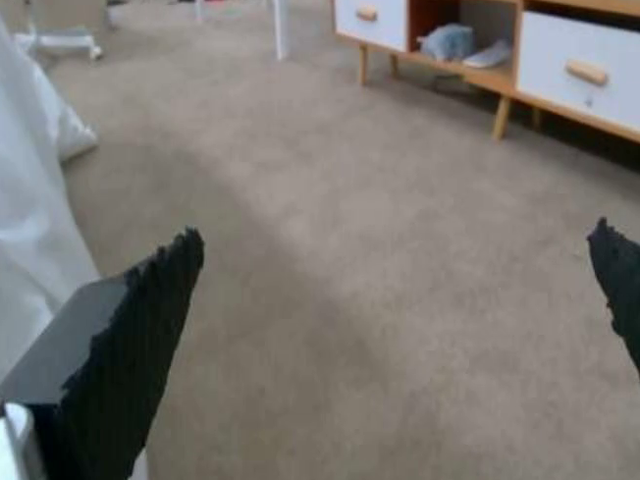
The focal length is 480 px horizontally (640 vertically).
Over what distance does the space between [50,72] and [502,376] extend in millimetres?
2837

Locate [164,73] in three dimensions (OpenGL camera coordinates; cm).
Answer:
(-82.3, 66.9, -263.9)

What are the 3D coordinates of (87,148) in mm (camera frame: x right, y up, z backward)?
(-869, 258, -1881)

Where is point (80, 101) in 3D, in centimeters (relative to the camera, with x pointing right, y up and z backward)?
(-112.8, 49.3, -237.5)

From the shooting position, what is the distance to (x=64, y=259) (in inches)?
19.60

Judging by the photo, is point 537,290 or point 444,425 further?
point 537,290

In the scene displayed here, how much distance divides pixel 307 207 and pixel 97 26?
8.713 feet

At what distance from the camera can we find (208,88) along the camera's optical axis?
2.376 m

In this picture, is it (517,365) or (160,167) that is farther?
(160,167)

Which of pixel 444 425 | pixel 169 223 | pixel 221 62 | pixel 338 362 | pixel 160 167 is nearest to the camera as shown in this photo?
pixel 444 425

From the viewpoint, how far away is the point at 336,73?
7.902ft

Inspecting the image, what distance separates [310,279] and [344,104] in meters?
1.042

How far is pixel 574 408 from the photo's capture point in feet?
2.633

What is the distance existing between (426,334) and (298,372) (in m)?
0.269

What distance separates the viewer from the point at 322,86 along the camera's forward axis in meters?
2.267

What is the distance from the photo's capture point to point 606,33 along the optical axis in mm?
1243

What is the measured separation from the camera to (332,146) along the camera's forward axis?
1734mm

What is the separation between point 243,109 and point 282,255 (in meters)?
1.010

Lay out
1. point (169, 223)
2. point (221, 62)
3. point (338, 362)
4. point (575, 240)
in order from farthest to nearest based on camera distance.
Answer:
point (221, 62) > point (169, 223) > point (575, 240) > point (338, 362)

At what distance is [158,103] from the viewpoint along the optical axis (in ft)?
7.454

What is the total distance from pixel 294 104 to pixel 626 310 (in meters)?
2.065

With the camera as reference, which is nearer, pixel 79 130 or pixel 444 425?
pixel 444 425

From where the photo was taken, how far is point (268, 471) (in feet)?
2.576
